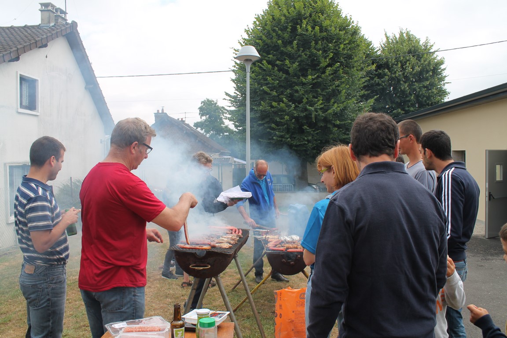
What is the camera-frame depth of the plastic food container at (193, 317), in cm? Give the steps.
Edges: (182, 316), (226, 318)
Real size across the view ~ 35.5 cm
Apparent size = sqrt((226 - 182)**2 + (318 - 316)**2) = 44 px
Focal length ~ 330 px
Distance = focal length * real size / apparent size = 330 * 35.5 / 44 = 266.2 cm
